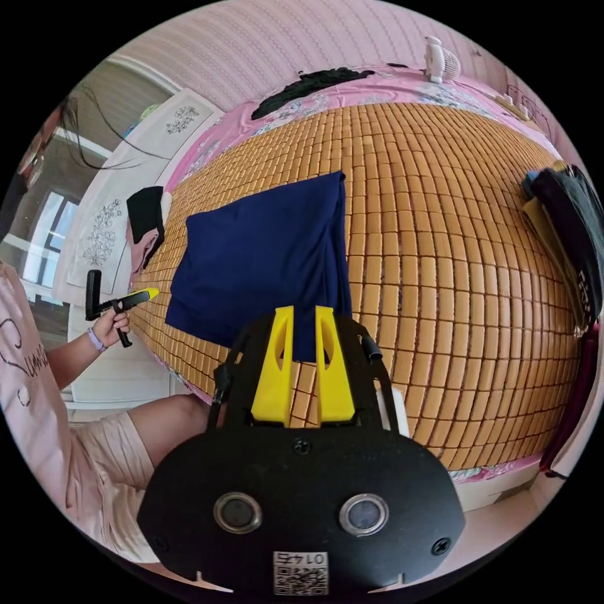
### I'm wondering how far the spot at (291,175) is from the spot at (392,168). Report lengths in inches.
about 9.4 inches

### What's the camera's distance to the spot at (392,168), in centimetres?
about 25.8 centimetres

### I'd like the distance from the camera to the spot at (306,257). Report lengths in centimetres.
about 28.1 centimetres

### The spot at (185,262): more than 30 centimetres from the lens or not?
yes

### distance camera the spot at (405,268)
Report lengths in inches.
about 8.9 inches

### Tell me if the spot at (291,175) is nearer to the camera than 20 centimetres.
no

